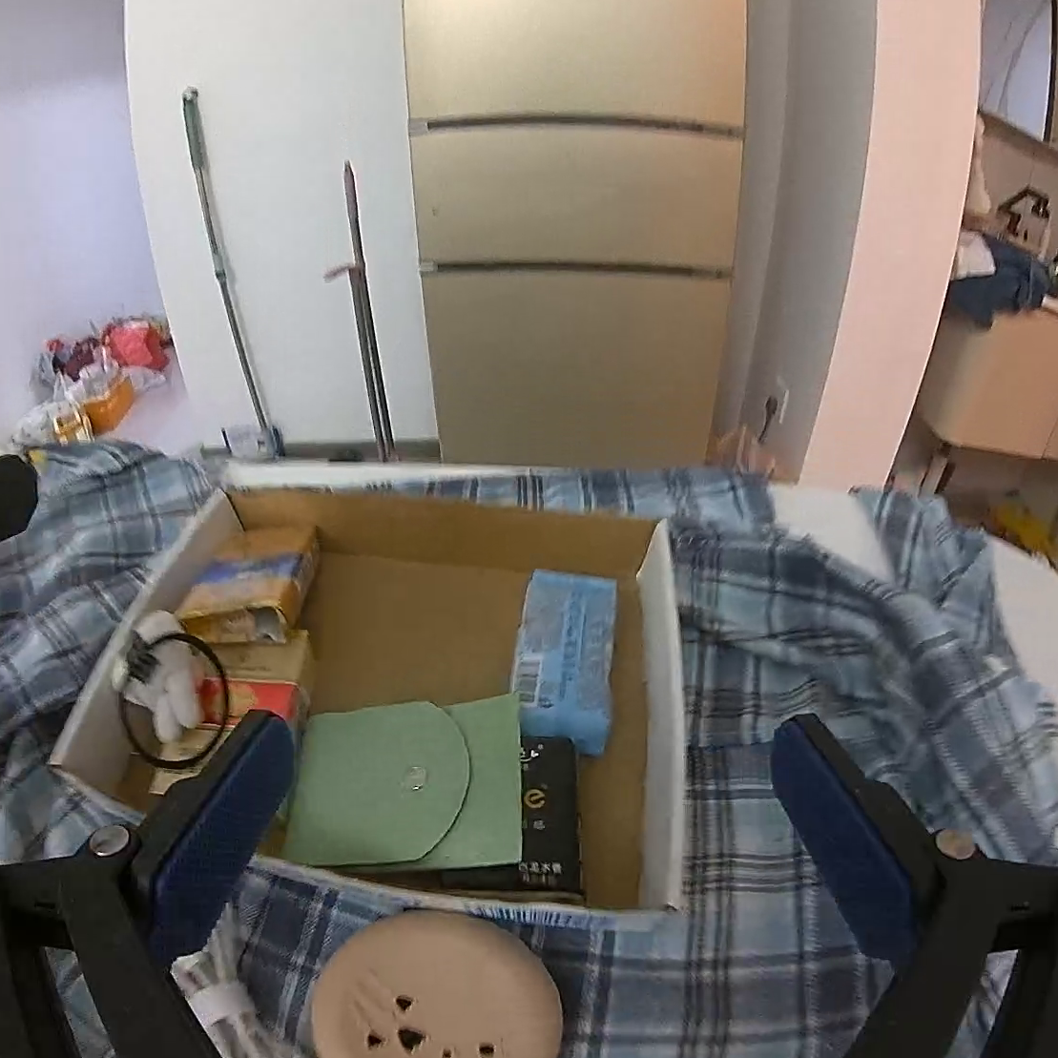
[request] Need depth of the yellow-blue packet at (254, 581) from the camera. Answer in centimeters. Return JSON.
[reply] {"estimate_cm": 25.2}
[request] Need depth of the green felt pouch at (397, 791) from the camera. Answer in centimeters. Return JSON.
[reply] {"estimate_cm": 19.8}
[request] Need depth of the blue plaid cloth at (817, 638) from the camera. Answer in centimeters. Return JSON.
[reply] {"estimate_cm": 25.8}
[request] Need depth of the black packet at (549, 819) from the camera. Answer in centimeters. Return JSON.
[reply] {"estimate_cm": 19.1}
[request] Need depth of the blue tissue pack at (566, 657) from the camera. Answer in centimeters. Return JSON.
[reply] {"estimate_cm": 23.8}
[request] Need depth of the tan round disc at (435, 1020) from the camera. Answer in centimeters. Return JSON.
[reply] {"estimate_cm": 13.9}
